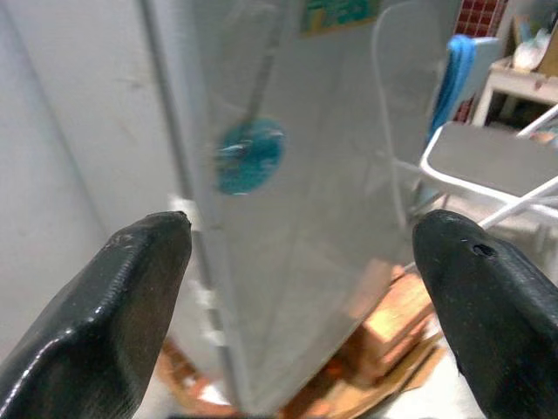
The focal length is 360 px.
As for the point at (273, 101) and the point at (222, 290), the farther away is the point at (222, 290).
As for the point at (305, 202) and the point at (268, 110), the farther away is the point at (305, 202).
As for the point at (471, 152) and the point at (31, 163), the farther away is the point at (471, 152).
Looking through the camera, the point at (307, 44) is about 275 mm away.
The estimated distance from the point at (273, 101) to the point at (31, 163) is 535 mm.
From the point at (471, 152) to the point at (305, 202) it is 711 mm.
